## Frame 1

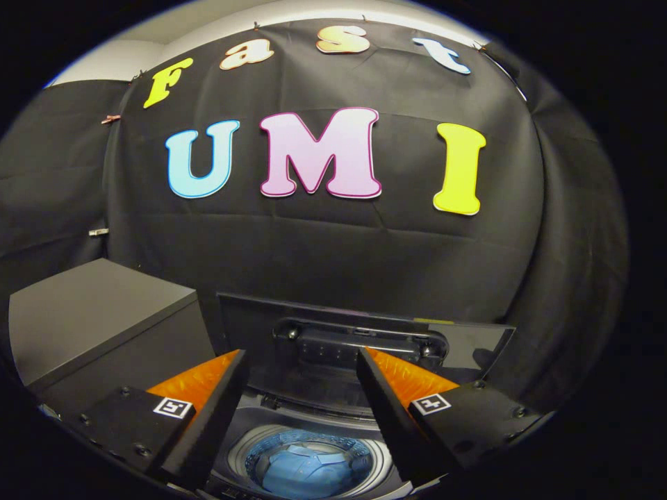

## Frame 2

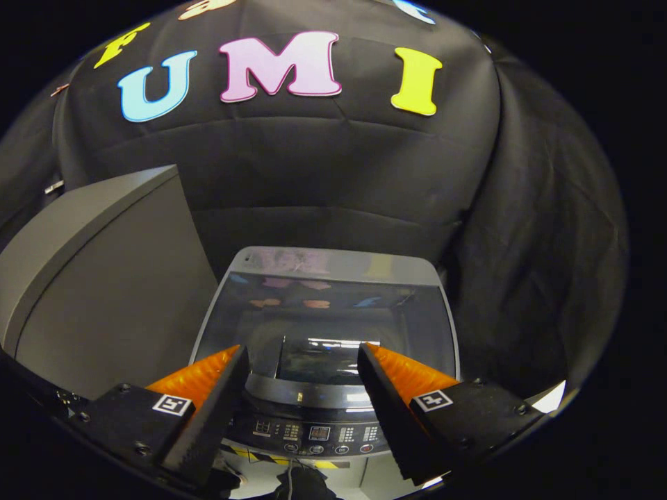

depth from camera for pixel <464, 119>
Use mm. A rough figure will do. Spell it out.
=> Five hundred eight millimetres.
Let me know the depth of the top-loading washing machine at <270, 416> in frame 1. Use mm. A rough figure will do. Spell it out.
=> Two hundred sixty-seven millimetres.
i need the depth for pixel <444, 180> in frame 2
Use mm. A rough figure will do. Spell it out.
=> Six hundred sixty-seven millimetres.
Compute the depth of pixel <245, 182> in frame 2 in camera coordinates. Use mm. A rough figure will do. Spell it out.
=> Six hundred thirty-four millimetres.
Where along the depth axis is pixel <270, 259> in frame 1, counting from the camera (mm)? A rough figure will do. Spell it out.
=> Seven hundred forty-one millimetres.
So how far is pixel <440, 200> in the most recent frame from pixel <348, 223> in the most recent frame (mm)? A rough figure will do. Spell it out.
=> Three hundred forty-four millimetres.
